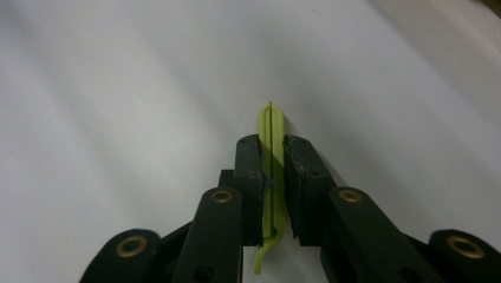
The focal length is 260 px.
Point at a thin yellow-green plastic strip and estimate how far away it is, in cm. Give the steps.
Location: (269, 125)
Endpoints: (270, 249), (274, 107)
Apparent size = √((274 − 270)² + (249 − 107)²) = 142 px
Real size ≈ 4.8 cm
Distance from the camera = focal length × real size ÷ apparent size = 260 × 4.8 ÷ 142 = 8.8 cm
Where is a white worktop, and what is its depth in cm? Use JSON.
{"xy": [119, 89], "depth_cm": 12.3}
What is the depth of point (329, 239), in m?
0.070
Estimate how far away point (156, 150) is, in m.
0.117
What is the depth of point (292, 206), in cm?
8.0
